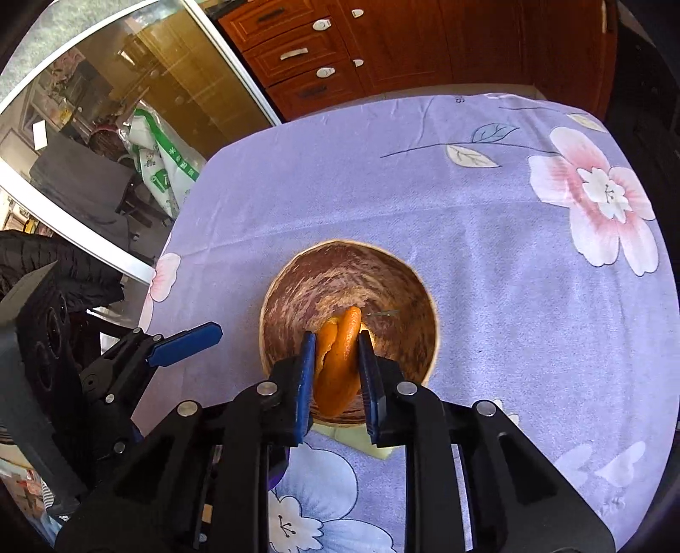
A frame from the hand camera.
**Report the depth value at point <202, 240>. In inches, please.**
10.8 inches

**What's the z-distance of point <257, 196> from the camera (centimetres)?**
26.7 centimetres

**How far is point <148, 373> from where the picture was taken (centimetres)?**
12.6 centimetres

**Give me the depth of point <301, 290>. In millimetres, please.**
160 millimetres

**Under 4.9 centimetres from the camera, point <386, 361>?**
No

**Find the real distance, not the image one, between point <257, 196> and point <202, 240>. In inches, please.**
3.3 inches

